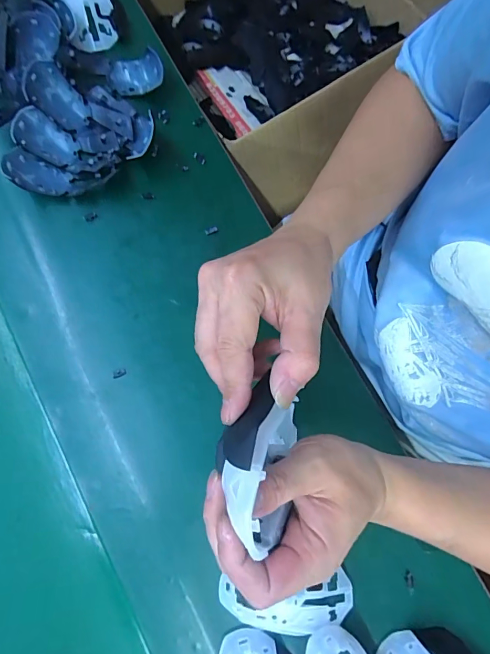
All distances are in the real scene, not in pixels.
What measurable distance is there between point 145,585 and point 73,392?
0.632ft

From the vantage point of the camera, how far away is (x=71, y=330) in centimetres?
40.2

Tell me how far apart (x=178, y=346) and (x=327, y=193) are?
21.1cm

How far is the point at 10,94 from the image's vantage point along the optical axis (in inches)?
17.19

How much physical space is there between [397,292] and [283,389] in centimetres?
19.5

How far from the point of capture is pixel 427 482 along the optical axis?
301 millimetres

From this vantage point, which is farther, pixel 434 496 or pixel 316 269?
pixel 434 496

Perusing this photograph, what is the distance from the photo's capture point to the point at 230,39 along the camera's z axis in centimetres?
69.4

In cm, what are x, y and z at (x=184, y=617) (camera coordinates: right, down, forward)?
(-5.7, 26.4, 36.5)

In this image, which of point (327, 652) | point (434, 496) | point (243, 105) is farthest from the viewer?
point (243, 105)

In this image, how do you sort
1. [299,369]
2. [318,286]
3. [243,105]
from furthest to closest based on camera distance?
[243,105] → [318,286] → [299,369]

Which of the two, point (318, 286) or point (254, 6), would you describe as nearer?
point (318, 286)

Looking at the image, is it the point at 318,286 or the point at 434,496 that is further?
the point at 434,496

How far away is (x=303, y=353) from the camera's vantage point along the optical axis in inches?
9.17

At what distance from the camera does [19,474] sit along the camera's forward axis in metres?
0.38

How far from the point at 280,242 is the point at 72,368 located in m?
0.26

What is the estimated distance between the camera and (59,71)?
412 millimetres

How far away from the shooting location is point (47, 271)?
410 mm

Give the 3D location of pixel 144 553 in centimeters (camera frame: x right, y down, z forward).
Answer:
(-9.7, 21.1, 37.1)

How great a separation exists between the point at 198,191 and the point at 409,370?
29.0 cm

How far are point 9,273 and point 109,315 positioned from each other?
0.12m

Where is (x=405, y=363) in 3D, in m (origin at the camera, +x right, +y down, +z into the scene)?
(0.146, 0.032, 0.380)

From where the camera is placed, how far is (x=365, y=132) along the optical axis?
0.35m
